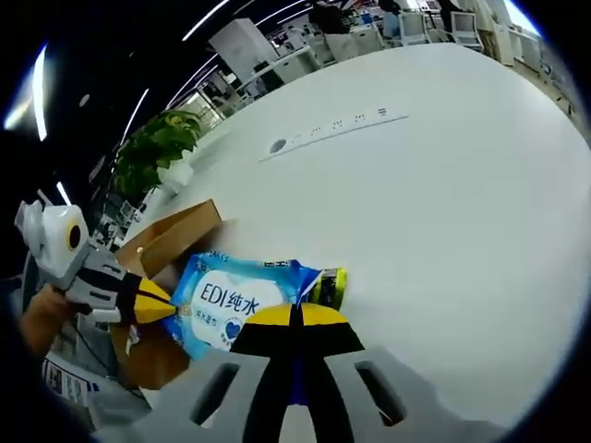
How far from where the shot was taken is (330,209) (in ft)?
0.705

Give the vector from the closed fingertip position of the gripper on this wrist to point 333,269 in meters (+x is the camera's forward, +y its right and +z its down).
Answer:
(0.042, 0.023, -0.008)

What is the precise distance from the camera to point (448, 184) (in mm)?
150

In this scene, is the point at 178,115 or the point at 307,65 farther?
the point at 307,65

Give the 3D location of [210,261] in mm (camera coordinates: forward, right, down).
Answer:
(188, -91, 46)

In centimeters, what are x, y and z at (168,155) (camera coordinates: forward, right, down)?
(49.1, -39.9, -19.6)

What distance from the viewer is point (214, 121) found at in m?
4.374

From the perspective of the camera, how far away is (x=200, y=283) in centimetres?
17.7

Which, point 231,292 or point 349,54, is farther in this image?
point 349,54

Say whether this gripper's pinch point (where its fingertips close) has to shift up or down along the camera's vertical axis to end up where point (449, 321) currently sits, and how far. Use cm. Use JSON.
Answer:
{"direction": "down", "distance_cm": 2.1}

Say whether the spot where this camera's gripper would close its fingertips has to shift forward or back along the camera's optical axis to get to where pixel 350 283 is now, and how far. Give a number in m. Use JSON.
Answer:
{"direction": "forward", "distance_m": 0.030}

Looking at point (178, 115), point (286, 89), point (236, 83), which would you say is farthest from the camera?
point (236, 83)

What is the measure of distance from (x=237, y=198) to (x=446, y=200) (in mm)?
316

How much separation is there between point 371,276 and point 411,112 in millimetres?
258

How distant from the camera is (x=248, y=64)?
12.474 feet

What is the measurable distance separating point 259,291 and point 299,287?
0.126ft

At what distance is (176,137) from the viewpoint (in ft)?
1.582

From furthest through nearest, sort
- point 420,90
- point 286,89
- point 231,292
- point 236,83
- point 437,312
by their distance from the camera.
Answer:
point 236,83
point 286,89
point 420,90
point 231,292
point 437,312

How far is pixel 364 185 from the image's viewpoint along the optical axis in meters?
0.207

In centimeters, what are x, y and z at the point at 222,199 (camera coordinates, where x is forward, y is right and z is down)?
(37.3, -15.0, -3.7)

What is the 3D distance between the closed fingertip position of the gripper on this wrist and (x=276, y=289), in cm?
2.7

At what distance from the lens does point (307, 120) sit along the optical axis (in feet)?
1.244

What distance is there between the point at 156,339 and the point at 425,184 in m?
0.363

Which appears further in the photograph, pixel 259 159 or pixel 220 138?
pixel 220 138

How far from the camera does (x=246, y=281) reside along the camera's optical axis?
15.4 cm

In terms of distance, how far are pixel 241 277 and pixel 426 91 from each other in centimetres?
41.2

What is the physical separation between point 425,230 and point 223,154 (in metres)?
0.573
